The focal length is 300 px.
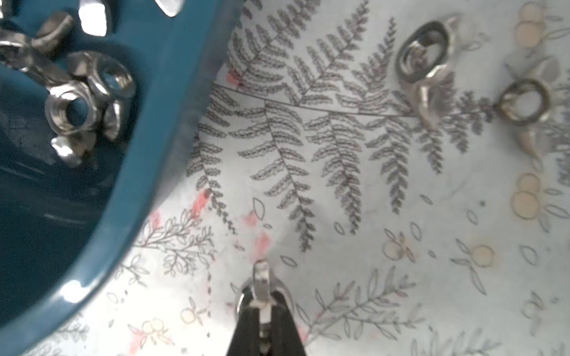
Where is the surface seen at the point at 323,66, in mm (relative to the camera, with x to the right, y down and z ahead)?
(14, -40, 111)

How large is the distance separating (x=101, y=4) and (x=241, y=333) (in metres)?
0.110

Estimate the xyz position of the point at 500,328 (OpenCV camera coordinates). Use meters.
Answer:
(0.082, 0.053, 0.124)

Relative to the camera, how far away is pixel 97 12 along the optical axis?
0.097 meters

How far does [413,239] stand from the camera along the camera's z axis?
0.391ft

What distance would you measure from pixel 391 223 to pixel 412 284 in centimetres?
2.3

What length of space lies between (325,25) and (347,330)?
0.110 meters

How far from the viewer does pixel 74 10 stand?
0.103 metres

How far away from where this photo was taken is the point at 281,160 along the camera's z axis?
11.4 cm

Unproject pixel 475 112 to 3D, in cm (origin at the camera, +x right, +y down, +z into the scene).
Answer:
(7.2, -2.4, 11.6)

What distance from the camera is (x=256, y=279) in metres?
0.116

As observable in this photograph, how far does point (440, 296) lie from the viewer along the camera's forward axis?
12.2cm

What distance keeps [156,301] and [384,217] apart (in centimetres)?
9.4

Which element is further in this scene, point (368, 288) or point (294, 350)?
point (368, 288)

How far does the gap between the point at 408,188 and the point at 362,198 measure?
0.018 meters

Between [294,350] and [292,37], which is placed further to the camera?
[292,37]

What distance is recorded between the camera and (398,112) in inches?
4.51

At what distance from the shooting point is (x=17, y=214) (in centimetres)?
10.3

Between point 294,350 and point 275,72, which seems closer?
point 294,350

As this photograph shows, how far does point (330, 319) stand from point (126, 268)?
3.23 inches

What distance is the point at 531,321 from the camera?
124 mm
